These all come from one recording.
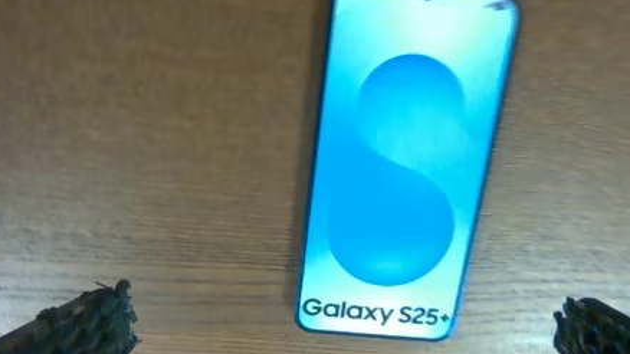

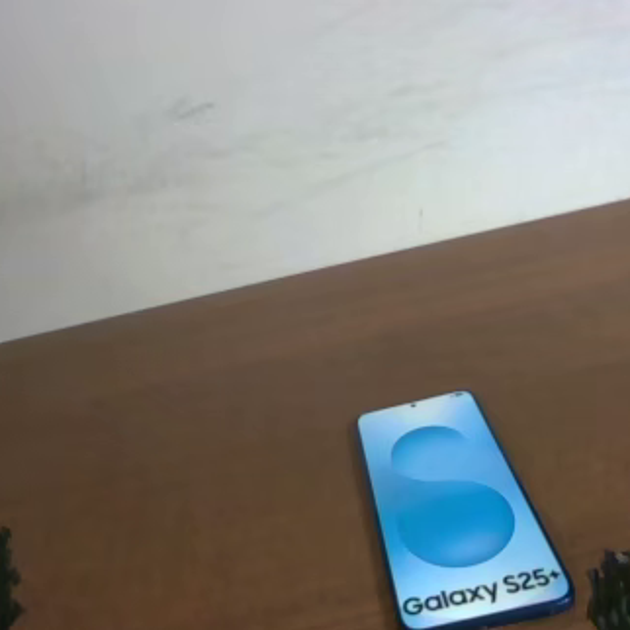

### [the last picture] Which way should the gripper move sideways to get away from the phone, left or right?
left

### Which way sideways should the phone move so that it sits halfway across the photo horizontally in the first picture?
left

